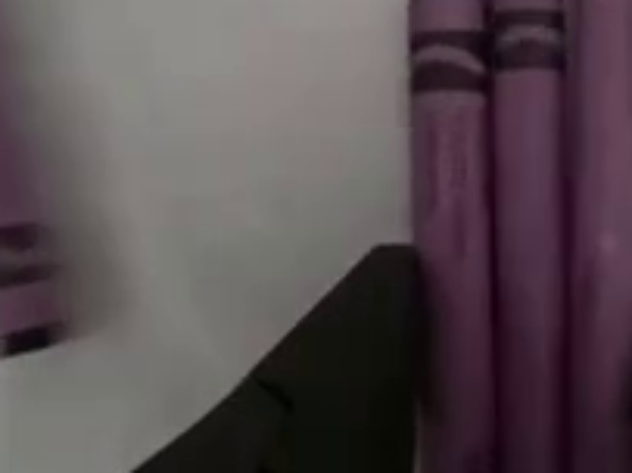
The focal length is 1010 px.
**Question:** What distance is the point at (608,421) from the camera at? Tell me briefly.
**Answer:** About 9.6 cm from the camera.

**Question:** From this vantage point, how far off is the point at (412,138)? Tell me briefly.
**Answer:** The camera is 10.2 cm from the point at (412,138).

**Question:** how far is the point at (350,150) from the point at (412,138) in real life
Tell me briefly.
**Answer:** The distance is about 0.7 cm.

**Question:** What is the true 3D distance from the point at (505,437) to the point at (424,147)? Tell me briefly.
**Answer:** Roughly 3.0 cm in a straight line.

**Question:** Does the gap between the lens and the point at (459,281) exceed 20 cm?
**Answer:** No

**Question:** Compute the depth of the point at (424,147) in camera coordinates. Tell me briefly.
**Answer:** Estimated at 10.0 cm.

